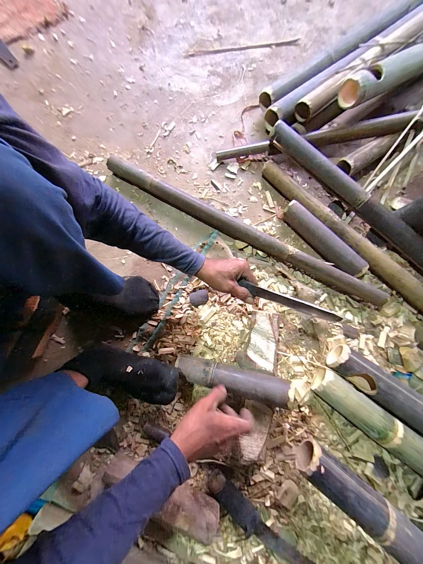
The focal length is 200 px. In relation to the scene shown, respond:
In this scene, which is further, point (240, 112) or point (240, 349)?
point (240, 112)

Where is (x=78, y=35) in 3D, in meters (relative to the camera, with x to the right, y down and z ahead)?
(-0.472, -0.872, 0.700)

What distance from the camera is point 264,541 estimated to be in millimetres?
428

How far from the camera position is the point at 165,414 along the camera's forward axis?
481 millimetres

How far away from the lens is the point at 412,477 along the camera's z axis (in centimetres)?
43.7

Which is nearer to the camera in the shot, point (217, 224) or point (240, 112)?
point (217, 224)

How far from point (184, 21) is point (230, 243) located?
85.9cm

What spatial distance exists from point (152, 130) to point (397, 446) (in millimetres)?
1044

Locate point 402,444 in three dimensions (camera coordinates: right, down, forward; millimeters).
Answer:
(387, 329, 400)

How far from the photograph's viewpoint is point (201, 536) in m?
0.381

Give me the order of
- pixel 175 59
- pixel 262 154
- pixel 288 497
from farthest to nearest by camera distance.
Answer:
pixel 175 59 > pixel 262 154 > pixel 288 497

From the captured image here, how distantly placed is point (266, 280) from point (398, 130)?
57.2cm

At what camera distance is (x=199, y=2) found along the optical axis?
2.416 ft

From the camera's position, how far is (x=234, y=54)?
2.348ft

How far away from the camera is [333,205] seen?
0.588m

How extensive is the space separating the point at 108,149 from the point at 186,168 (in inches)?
10.09

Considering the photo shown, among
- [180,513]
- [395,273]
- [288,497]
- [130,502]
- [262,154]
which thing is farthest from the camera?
[262,154]

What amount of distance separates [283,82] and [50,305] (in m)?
0.942

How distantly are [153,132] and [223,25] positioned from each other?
51.4cm

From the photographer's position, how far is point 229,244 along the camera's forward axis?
0.577m

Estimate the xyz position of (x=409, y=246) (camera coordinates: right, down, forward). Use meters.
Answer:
(0.551, -0.098, 0.549)

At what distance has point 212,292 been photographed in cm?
54.1

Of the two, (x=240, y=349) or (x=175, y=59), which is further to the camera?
(x=175, y=59)
